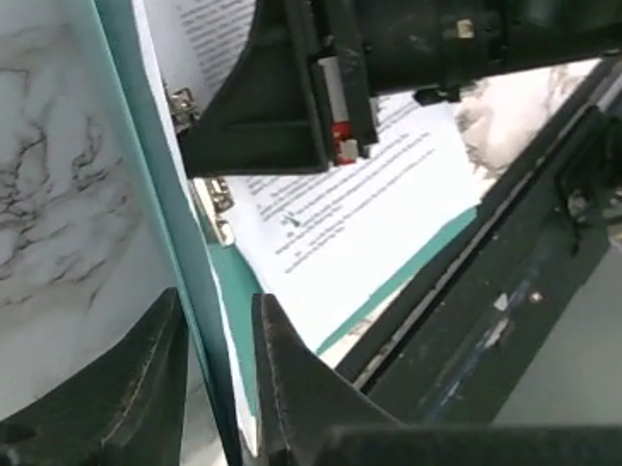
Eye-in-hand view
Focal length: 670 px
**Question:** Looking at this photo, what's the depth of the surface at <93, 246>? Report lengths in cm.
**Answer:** around 31.7 centimeters

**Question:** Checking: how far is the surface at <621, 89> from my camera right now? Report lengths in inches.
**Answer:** around 26.4 inches

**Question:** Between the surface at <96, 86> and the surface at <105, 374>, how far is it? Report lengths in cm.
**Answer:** around 24.7 centimeters

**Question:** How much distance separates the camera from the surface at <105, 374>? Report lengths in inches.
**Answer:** around 3.7 inches

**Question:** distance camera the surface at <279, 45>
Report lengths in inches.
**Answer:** around 10.7 inches

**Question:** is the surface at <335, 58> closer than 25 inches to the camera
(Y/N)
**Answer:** Y

